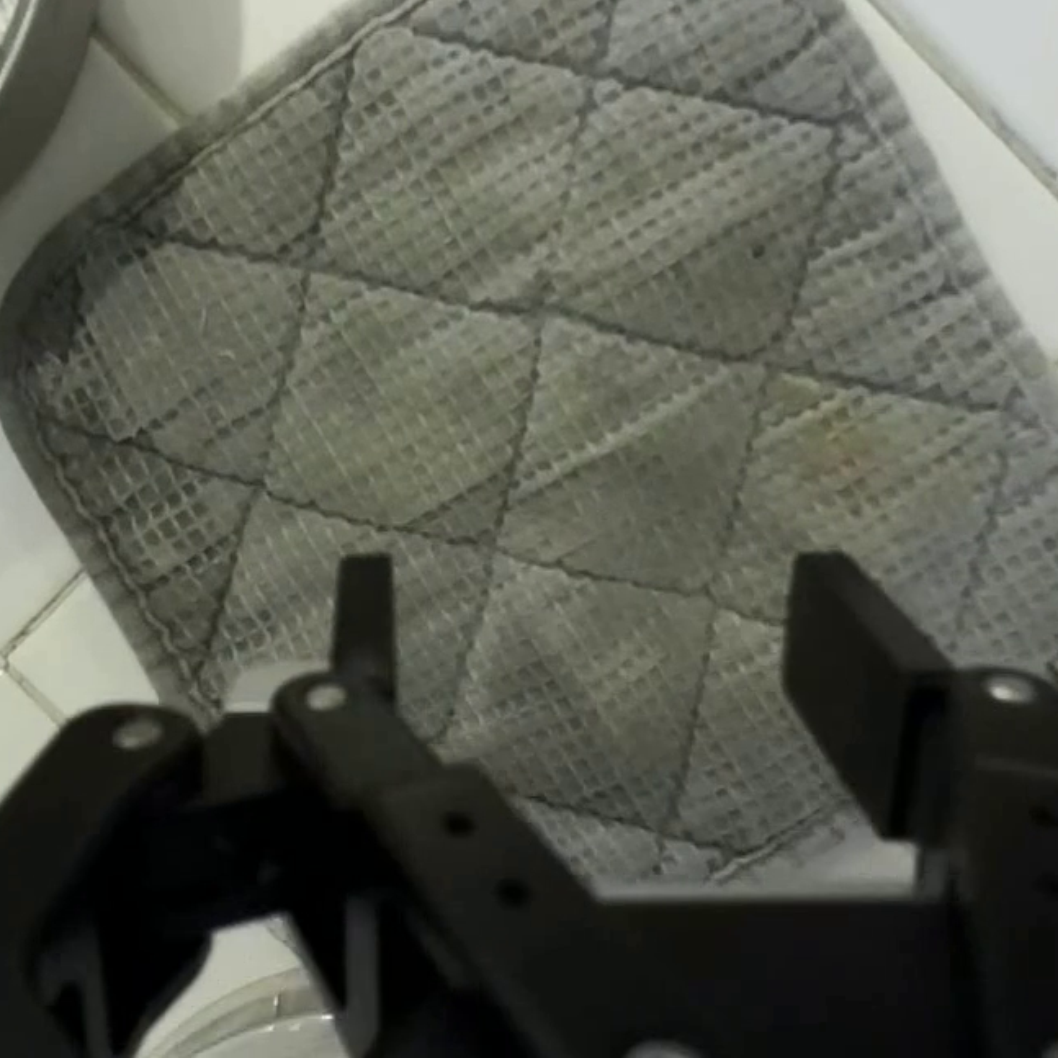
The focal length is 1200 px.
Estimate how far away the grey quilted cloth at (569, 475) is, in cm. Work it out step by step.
Physical span ≈ 19.7 cm
Endpoints: (322, 33), (784, 859)
Apparent span = √((784 − 322)² + (859 − 33)²) = 946 px
Distance = focal length × physical span ÷ apparent span = 1200 × 19.7 ÷ 946 = 25.0 cm
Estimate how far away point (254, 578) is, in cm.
25.6
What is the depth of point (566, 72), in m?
0.240
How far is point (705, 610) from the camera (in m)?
0.250
